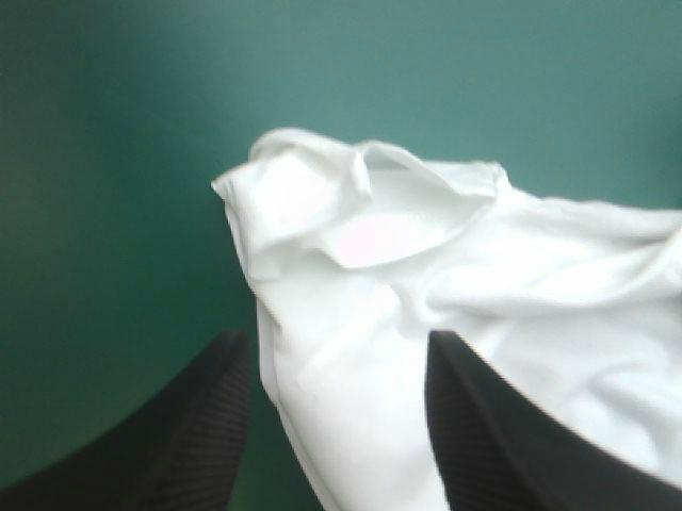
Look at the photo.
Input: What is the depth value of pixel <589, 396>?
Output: 22.3 centimeters from the camera.
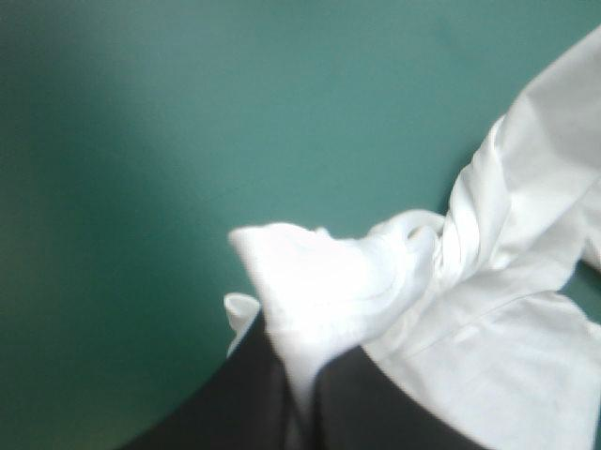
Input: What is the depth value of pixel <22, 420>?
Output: 36.8 centimeters from the camera.
